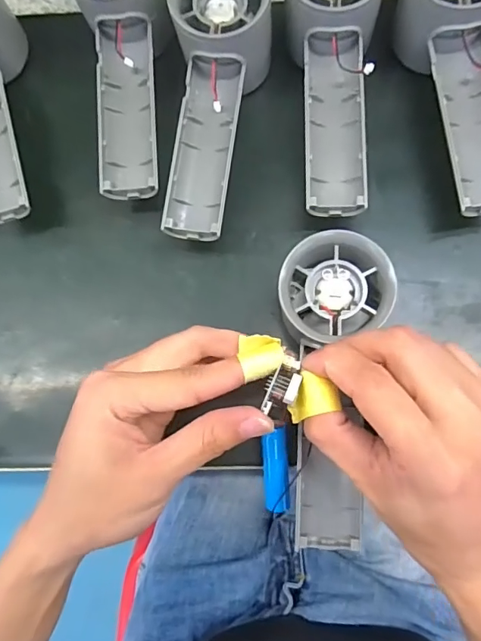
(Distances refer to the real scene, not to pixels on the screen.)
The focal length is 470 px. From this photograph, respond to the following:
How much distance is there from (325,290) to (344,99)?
0.410ft

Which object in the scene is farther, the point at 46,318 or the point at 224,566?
the point at 224,566

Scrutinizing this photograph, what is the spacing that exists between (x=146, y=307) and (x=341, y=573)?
0.268m

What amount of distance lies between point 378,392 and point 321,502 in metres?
0.089

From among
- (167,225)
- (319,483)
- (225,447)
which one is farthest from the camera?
(167,225)

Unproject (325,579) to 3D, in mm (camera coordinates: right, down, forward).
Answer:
(71, 215, 381)

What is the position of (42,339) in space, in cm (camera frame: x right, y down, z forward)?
(-12.3, 1.3, 29.7)

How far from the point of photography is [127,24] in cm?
28.9

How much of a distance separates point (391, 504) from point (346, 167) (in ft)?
0.618

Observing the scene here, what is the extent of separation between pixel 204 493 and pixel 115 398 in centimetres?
25.7

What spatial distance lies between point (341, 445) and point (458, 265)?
0.144 metres

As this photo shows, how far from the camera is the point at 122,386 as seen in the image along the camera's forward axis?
212 mm

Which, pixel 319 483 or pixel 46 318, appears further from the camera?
pixel 46 318

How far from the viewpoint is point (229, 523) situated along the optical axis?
0.420m

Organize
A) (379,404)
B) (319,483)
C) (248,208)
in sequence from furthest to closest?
(248,208) → (319,483) → (379,404)

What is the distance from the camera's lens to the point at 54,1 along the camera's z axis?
340 mm

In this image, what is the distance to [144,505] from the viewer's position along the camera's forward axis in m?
0.211

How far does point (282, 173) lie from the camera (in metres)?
0.312

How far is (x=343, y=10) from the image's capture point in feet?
0.881

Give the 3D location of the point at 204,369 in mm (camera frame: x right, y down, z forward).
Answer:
(-16, 23, 215)

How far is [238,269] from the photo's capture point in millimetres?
296

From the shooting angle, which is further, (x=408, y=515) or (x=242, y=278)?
(x=242, y=278)

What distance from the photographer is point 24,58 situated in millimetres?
329
